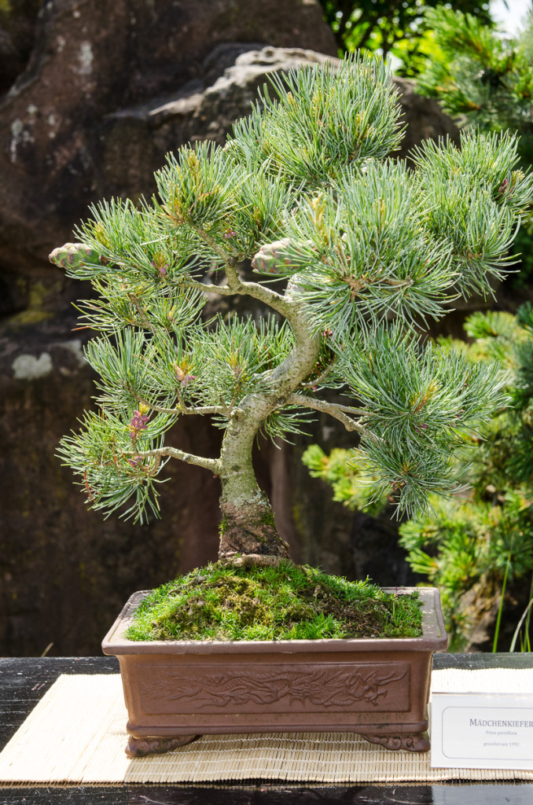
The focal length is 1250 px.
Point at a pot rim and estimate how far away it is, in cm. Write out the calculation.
Location: (285, 647)
Endpoints: (101, 645), (444, 628)
Size in pixels = sqrt((444 - 101)**2 + (645 - 628)**2) = 343 px
Physical size ~ 33.8 cm
Distance = focal length * physical size / size in pixels = 1250 * 33.8 / 343 = 123.2 cm
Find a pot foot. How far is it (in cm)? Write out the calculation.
Location: (156, 744)
Endpoints: (125, 750), (200, 736)
Size in pixels = sqrt((200 - 125)**2 + (750 - 736)**2) = 76 px
Physical size ~ 7.8 cm
Distance = focal length * physical size / size in pixels = 1250 * 7.8 / 76 = 128.3 cm
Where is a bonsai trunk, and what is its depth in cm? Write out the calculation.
Location: (242, 435)
Endpoints: (235, 563), (293, 277)
Size in pixels = sqrt((293 - 235)**2 + (563 - 277)**2) = 292 px
Physical size ~ 31.6 cm
Distance = focal length * physical size / size in pixels = 1250 * 31.6 / 292 = 135.3 cm
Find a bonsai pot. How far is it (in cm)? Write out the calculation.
Location: (278, 685)
Endpoints: (124, 689), (428, 681)
Size in pixels = sqrt((428 - 124)**2 + (689 - 681)**2) = 304 px
Physical size ~ 30.4 cm
Distance = focal length * physical size / size in pixels = 1250 * 30.4 / 304 = 125.0 cm
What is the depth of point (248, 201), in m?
1.270
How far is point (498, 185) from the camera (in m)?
1.264
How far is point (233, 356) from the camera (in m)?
1.293
